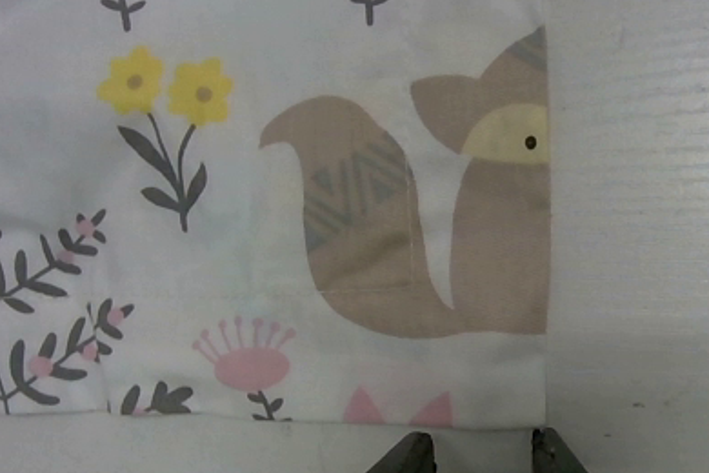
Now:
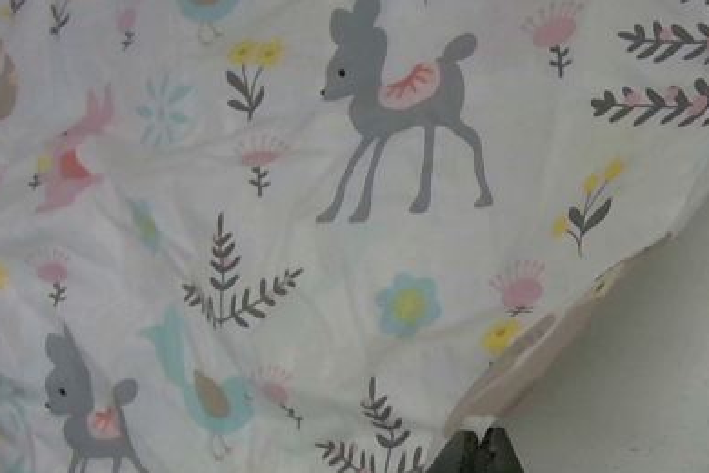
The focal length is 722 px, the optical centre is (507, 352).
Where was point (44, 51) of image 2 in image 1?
out of view
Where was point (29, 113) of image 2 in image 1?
out of view
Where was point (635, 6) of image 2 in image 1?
out of view
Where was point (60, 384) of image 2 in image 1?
out of view
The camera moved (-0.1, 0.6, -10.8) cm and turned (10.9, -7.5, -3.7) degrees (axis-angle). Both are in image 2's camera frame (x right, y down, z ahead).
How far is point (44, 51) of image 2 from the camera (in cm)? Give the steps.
Same point in image 1: out of view, so can't triangulate
Estimated depth: about 39.1 cm
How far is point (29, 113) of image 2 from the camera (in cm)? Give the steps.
Same point in image 1: out of view, so can't triangulate
Estimated depth: about 39.0 cm
